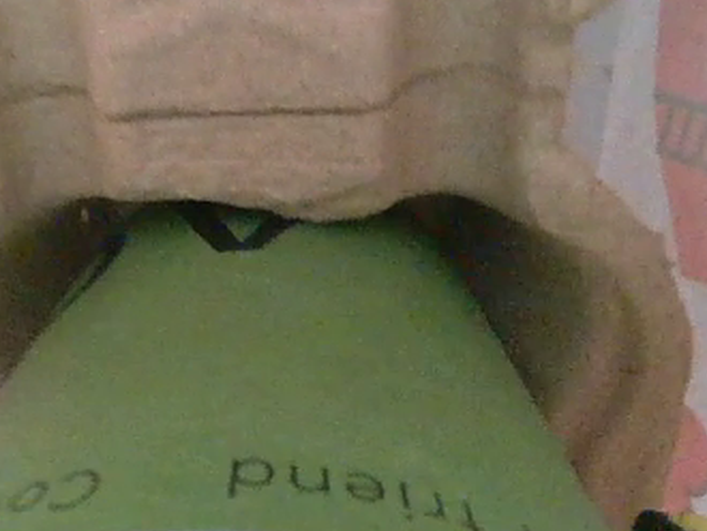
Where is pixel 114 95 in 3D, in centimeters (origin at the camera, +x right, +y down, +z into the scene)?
(-2.8, -2.0, 9.5)

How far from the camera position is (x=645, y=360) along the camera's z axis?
120 mm

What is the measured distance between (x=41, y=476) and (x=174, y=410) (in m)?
0.012

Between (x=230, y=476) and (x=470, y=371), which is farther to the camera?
(x=470, y=371)

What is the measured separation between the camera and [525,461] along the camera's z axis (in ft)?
0.259

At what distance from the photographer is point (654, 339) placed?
0.387 feet

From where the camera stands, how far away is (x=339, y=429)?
7.0 cm

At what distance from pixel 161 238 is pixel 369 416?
41mm

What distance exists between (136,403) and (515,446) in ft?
0.114

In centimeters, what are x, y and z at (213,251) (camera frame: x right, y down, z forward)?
(-1.6, -0.2, 9.6)

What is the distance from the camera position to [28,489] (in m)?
0.063

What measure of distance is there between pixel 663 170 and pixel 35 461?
115 mm

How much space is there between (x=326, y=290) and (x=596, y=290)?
4.2 cm

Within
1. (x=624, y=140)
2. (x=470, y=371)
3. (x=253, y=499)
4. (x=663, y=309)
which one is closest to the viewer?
(x=253, y=499)

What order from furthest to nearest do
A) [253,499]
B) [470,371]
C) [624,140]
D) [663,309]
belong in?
1. [624,140]
2. [663,309]
3. [470,371]
4. [253,499]

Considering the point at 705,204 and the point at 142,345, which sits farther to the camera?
the point at 705,204

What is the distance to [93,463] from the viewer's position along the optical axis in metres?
0.064

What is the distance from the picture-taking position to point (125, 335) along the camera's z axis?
0.270 ft

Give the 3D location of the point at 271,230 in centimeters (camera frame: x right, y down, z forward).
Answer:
(-1.0, -0.4, 10.2)

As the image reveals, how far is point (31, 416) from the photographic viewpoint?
0.241 feet

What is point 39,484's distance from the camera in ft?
0.206

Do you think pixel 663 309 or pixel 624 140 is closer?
pixel 663 309

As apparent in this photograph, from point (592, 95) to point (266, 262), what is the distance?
7.0 cm
